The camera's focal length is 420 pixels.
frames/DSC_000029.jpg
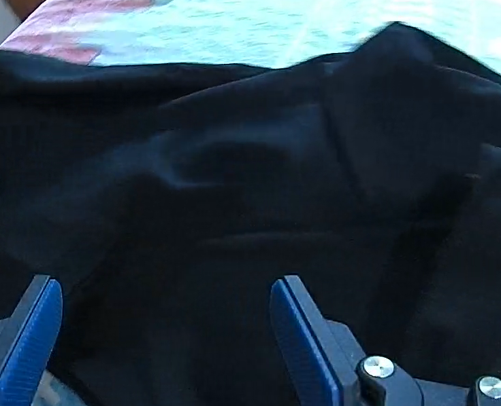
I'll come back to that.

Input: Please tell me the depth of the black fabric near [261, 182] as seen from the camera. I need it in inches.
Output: 7.1 inches.
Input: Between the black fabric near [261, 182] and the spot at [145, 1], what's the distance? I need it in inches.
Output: 13.4 inches.
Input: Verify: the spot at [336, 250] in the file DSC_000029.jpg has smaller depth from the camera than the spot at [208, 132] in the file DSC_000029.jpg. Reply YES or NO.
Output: YES.
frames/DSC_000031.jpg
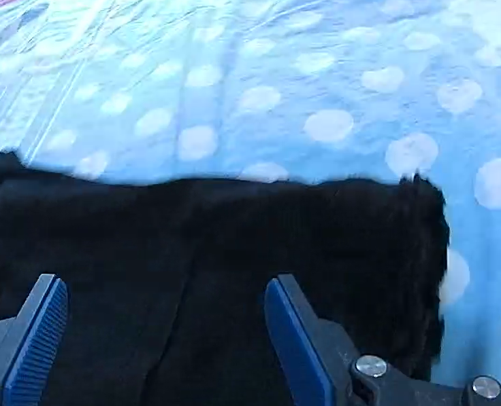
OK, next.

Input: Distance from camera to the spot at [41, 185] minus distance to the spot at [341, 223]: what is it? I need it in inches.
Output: 2.9 inches.
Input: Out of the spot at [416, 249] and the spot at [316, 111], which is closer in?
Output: The spot at [416, 249].
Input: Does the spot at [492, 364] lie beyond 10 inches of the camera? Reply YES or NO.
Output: NO.
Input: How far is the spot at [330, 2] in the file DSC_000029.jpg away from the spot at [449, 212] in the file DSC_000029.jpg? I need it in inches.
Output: 8.1 inches.
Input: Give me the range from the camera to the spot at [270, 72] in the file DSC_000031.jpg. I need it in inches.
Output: 12.2 inches.
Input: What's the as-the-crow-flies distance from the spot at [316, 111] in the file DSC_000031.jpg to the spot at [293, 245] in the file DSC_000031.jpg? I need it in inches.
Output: 5.0 inches.
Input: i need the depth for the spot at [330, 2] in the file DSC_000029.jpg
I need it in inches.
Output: 11.3 inches.
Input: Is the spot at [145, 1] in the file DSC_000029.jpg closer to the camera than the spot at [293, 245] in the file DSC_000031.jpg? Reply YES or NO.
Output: NO.
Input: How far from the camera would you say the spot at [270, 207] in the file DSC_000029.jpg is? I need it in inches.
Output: 6.9 inches.
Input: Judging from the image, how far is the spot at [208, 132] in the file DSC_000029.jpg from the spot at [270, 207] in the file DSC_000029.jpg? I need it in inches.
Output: 2.1 inches.
